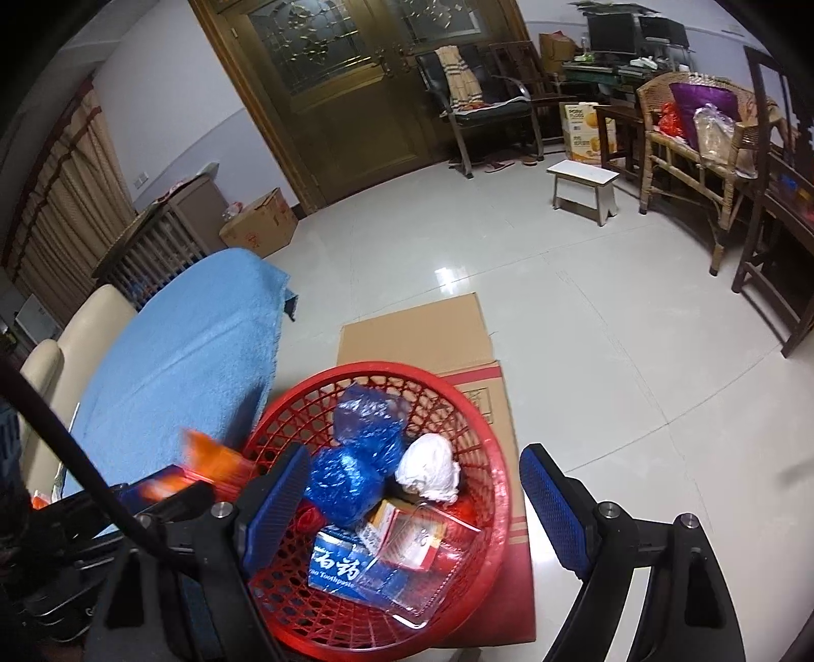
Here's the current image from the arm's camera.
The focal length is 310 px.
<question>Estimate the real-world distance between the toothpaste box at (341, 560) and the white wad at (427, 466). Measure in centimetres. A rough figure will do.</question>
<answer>My estimate is 12 centimetres.</answer>
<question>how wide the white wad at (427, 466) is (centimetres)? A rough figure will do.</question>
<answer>5 centimetres</answer>
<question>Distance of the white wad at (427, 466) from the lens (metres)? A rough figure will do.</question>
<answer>Somewhere near 0.25 metres.</answer>
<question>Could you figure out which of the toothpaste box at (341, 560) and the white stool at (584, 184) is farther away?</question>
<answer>Looks like the white stool.</answer>
